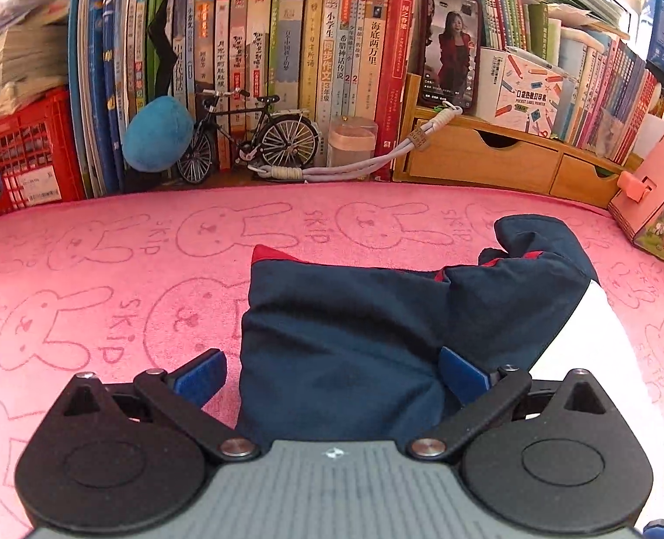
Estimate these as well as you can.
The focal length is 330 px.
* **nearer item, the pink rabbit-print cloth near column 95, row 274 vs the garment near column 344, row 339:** The garment.
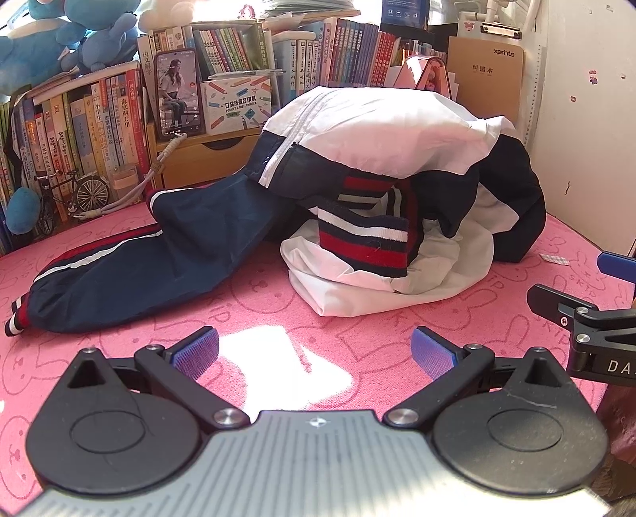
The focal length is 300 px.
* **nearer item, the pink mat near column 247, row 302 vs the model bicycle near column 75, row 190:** The pink mat.
